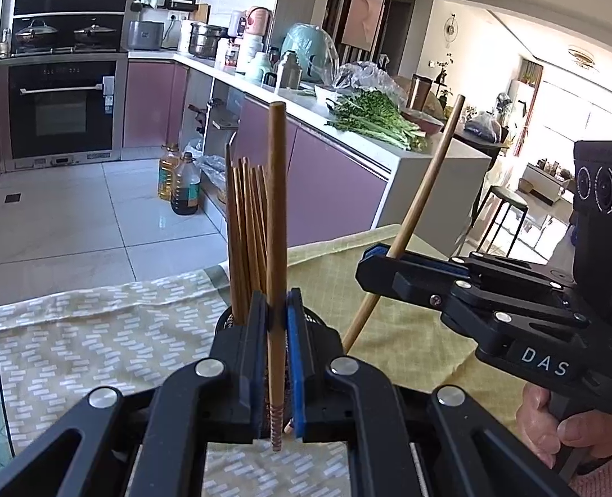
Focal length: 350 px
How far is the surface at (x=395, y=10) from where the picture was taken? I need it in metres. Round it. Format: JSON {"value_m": 3.5}
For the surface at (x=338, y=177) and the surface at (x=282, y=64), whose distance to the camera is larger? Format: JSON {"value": "surface at (x=282, y=64)"}
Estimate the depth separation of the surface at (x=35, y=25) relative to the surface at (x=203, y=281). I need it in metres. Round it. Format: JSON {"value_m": 1.0}
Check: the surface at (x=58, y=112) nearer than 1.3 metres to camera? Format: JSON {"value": false}
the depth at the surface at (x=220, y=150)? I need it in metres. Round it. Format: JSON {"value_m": 1.7}
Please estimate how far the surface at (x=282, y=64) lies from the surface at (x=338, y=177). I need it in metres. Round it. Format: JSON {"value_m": 0.7}
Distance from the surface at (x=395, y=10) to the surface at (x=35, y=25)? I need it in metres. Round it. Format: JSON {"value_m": 4.0}
